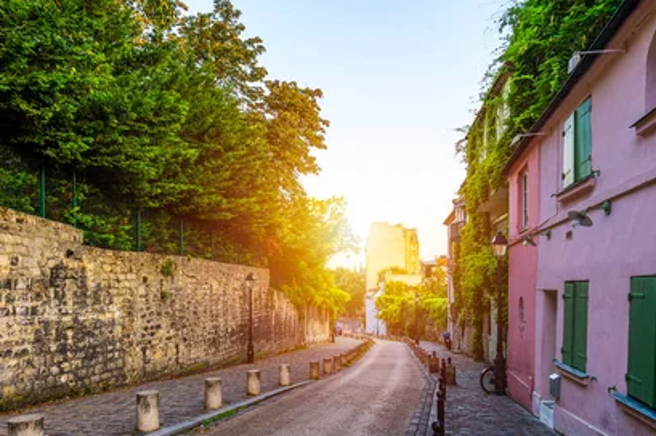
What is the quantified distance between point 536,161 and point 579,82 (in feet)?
10.7

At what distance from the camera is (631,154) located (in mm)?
6488

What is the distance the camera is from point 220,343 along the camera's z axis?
61.8 feet

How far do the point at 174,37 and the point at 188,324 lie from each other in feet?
30.9

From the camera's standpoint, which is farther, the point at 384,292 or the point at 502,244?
the point at 384,292

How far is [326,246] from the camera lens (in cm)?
3023

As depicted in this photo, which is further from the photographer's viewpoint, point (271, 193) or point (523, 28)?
point (271, 193)

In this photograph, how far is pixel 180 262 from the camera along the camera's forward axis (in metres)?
16.0

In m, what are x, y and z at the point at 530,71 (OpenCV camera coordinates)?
(5.70, -4.12, 13.60)

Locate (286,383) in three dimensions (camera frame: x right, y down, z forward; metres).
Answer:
(-1.18, 4.74, 13.85)

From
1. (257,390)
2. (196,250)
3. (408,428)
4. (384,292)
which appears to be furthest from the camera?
(384,292)

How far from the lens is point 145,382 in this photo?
45.1ft

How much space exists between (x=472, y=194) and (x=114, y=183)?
13174 mm

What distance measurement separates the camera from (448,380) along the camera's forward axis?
1517 cm

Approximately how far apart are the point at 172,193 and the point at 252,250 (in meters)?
8.56

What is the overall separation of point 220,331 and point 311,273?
12.2 meters

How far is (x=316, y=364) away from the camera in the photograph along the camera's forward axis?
54.3 feet

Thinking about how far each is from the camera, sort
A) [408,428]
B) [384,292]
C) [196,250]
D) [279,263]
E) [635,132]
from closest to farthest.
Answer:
[635,132] → [408,428] → [196,250] → [279,263] → [384,292]

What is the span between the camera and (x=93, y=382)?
38.0 ft

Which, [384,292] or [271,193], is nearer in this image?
[271,193]

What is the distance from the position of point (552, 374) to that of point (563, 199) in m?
3.54

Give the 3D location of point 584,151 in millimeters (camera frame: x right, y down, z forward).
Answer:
(4439, -1145, 8276)

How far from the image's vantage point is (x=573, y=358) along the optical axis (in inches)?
326
